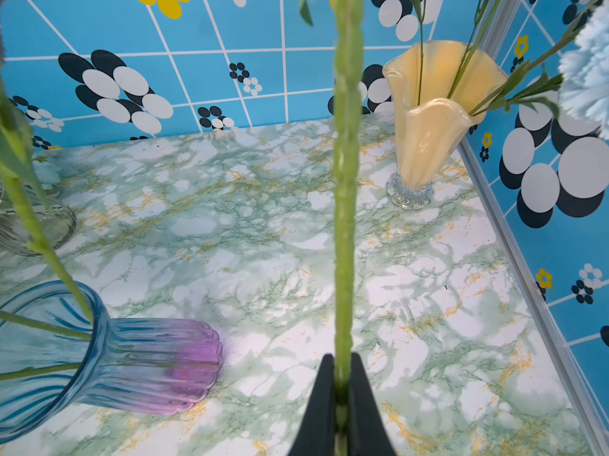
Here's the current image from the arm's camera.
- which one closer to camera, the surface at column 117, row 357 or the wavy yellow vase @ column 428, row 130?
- The surface at column 117, row 357.
